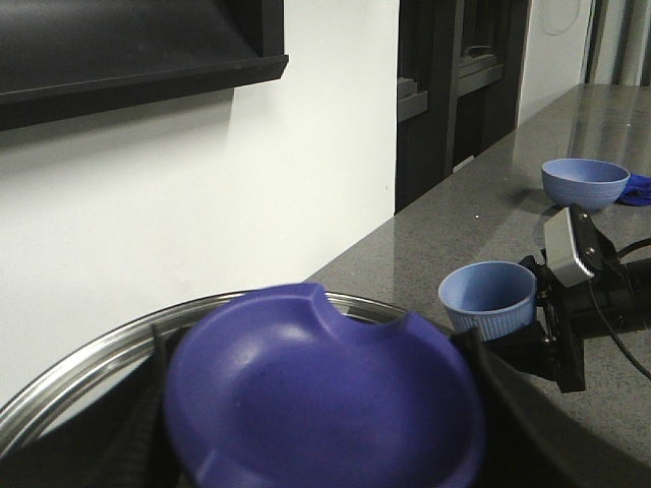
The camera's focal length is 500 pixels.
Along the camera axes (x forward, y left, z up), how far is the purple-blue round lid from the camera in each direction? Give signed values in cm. (9.6, 0.7, -3.2)
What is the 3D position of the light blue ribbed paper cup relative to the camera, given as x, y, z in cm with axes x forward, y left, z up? (48.9, -15.9, -7.0)
